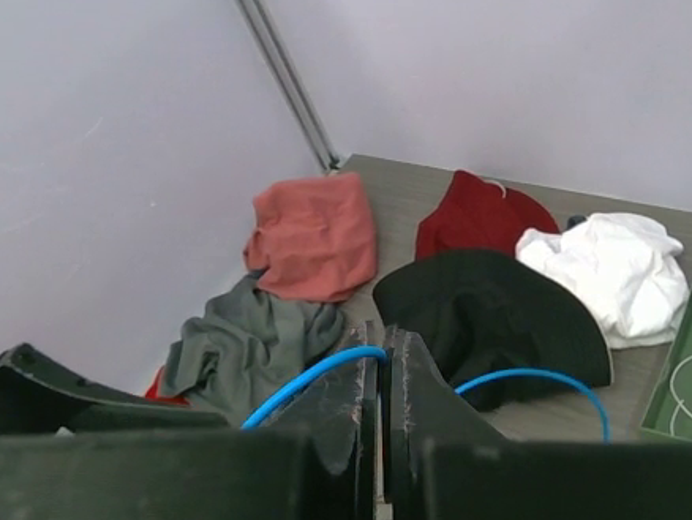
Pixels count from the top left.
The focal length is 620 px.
Which object lies further away from the lens, the spot at pixel 128,380 or the spot at pixel 645,267? spot at pixel 128,380
Is the spot at pixel 269,141 more in the foreground than the spot at pixel 495,114? (Y/N) N.
How far away from the viewer does the spot at pixel 291,211 sit, in m? Round it. Leave out the unit. 0.86
